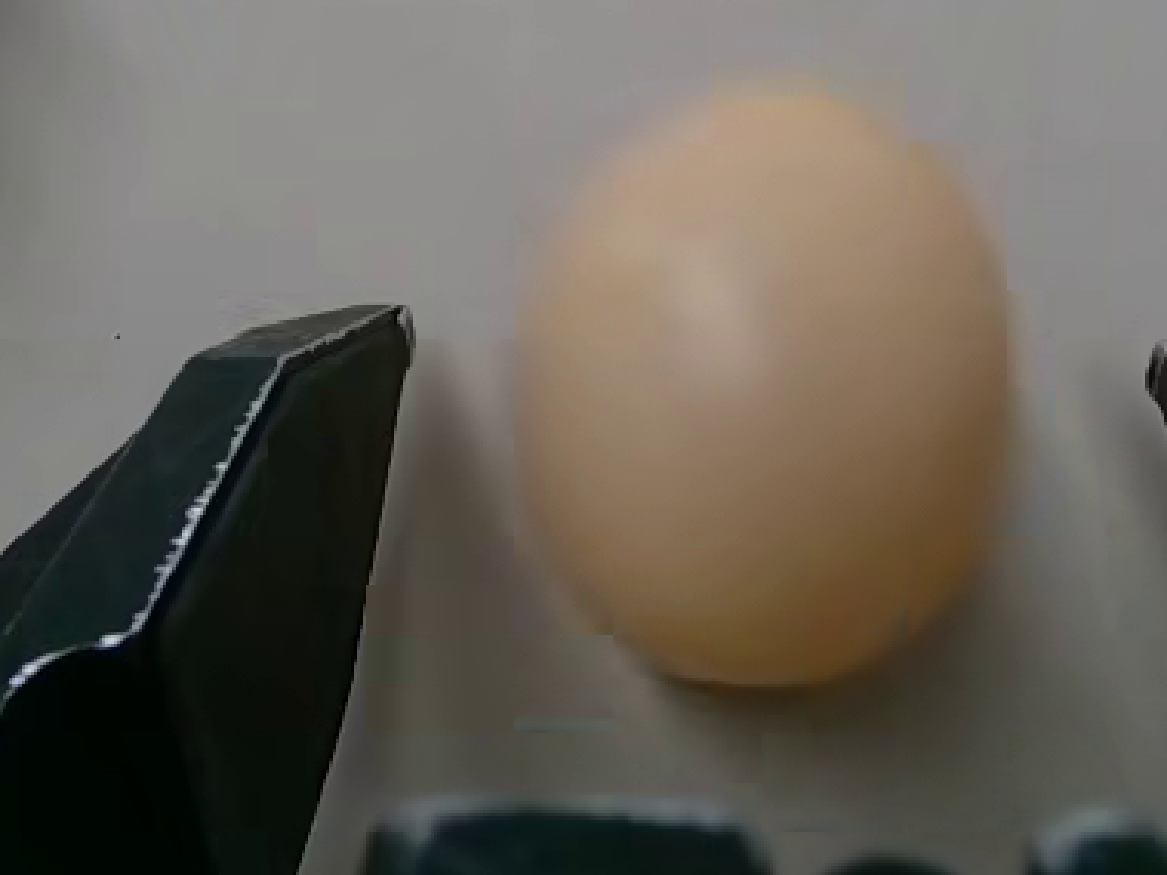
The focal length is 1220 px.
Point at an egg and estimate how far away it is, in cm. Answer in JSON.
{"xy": [762, 374], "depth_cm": 8.3}
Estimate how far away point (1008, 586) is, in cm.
10.2
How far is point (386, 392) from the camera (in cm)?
8.9
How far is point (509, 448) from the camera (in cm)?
10.6
